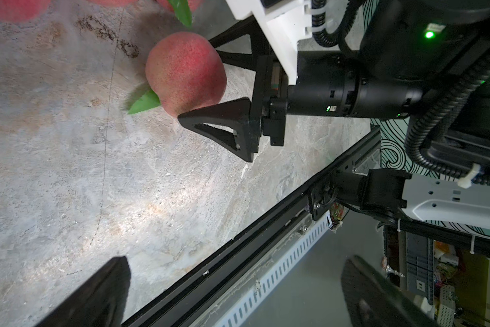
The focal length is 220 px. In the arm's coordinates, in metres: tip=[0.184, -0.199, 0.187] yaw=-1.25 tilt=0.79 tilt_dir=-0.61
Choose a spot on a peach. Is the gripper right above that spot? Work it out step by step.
Peach: at (186, 76)
Spot straight below the gripper: (126, 186)
Error right in the image ~ 0.039 m
Error up in the image ~ 0.103 m
Image right, in the arm's axes = (cos(yaw), sin(yaw)) = (cos(-1.25), sin(-1.25)) = (0.315, -0.949)
Image up, in the arm's axes = (-sin(yaw), cos(yaw)) = (0.949, 0.315)
Move = error right * image right + error up * image up = 0.039 * (0.315, -0.949) + 0.103 * (0.949, 0.315) = (0.110, -0.005) m
Target = tip + move = (0.184, -0.199) + (0.110, -0.005) = (0.294, -0.204) m
Distance to move = sqrt(0.110**2 + (-0.005)**2) = 0.110 m
Lined up (within 0.02 m)? 0.110 >= 0.02, so no
